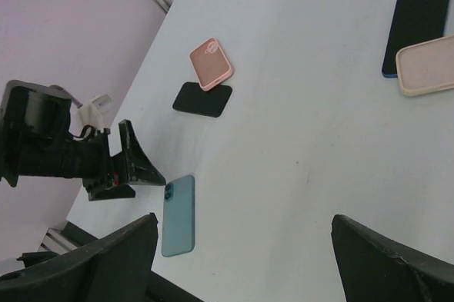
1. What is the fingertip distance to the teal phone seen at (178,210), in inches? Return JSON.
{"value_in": 17}
